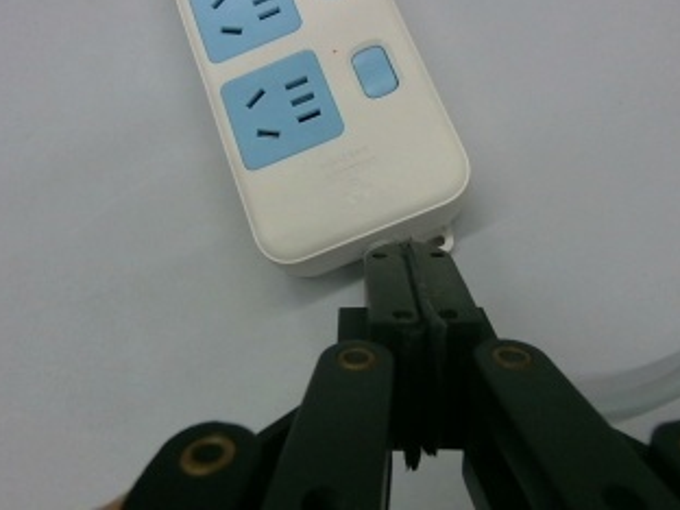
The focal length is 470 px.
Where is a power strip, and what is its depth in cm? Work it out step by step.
Location: (347, 162)
Edges: (223, 138), (426, 72)
Size in the image = √((426 − 223)² + (138 − 72)²) = 213 px
True size ≈ 6.9 cm
Distance from the camera = focal length × true size ÷ size in the image = 470 × 6.9 ÷ 213 = 15.2 cm
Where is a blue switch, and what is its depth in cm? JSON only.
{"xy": [373, 68], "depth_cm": 15.4}
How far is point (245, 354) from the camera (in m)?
0.169
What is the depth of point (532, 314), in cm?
16.1
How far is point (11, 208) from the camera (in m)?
0.192
